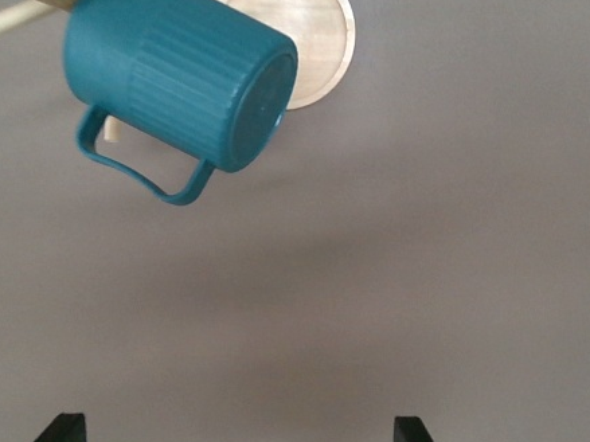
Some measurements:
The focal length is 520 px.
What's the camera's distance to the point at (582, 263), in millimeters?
It's 575 mm away.
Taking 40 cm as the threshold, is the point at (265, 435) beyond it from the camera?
Yes.
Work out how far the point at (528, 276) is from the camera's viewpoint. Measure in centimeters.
It's roughly 57.5 cm from the lens.
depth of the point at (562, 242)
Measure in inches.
Around 22.3 in.
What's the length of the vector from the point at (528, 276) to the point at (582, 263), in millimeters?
I get 60 mm.
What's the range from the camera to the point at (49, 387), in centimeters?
About 57.2 cm.
